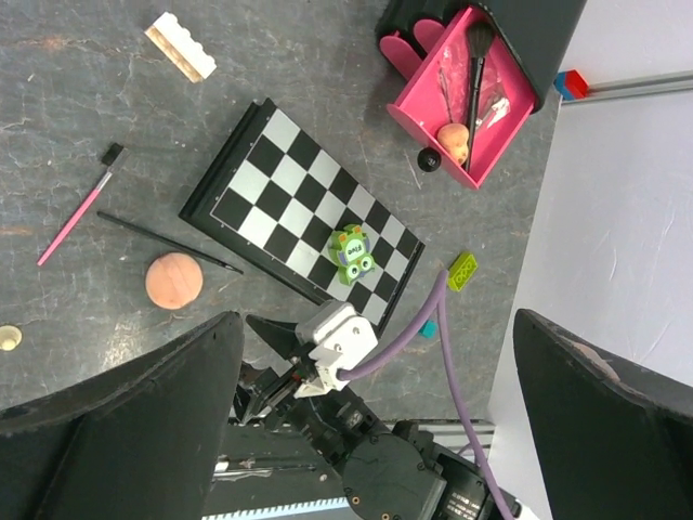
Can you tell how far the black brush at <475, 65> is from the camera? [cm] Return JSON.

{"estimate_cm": 57.2}

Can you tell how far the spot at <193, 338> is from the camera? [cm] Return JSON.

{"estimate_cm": 11.6}

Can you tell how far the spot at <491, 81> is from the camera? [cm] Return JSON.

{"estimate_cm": 59.7}

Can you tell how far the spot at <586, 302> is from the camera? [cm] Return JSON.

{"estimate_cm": 86.7}

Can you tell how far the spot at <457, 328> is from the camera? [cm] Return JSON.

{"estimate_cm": 83.6}

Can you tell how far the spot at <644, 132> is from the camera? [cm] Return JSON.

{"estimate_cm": 85.9}

